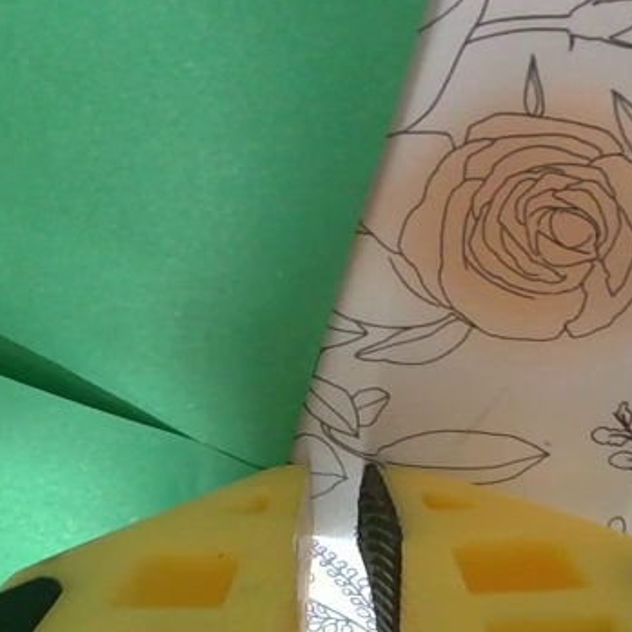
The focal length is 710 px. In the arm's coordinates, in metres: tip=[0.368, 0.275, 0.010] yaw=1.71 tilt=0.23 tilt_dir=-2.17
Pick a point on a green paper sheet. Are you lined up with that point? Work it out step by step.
Green paper sheet: at (82, 39)
Going straight down, the gripper lands at: (348, 494)
Gap right in the image ~ -0.027 m
Gap up in the image ~ 0.058 m
Image right, in the arm's axes = (cos(yaw), sin(yaw)) = (cos(1.71), sin(1.71)) = (-0.139, 0.990)
Image up, in the arm's axes = (-sin(yaw), cos(yaw)) = (-0.990, -0.139)
Move = gap right * image right + gap up * image up = -0.027 * (-0.139, 0.990) + 0.058 * (-0.990, -0.139) = (-0.054, -0.035) m
Target = tip + move = (0.368, 0.275) + (-0.054, -0.035) = (0.314, 0.240) m
Distance to move = sqrt((-0.054)**2 + (-0.035)**2) = 0.064 m
Lined up (within 0.02 m)? 0.064 >= 0.02, so no
